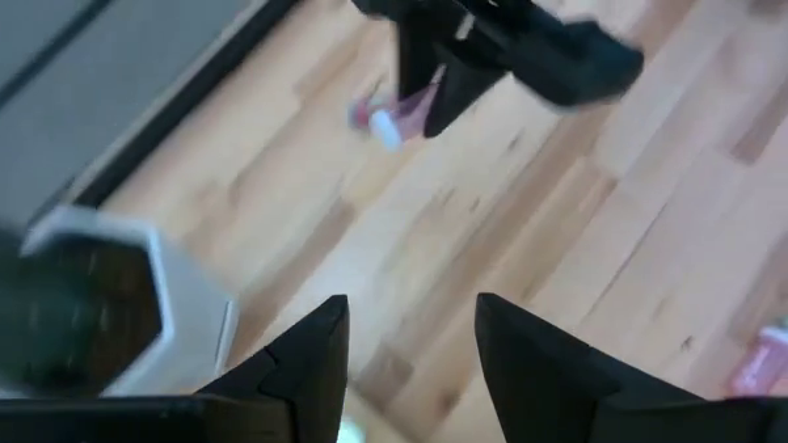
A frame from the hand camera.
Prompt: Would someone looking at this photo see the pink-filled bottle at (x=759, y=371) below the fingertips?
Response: Yes.

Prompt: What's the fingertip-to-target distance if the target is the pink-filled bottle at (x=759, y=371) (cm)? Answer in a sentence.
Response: Right now, the pink-filled bottle at (x=759, y=371) is 38.9 cm from the gripper tips.

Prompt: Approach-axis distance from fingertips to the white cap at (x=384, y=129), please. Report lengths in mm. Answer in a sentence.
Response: Looking down the gripper's axis, the fingertips are behind the white cap at (x=384, y=129) by 168 mm.

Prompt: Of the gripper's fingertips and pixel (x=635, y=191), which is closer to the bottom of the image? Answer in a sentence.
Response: The gripper's fingertips are closer to the bottom edge than pixel (x=635, y=191).

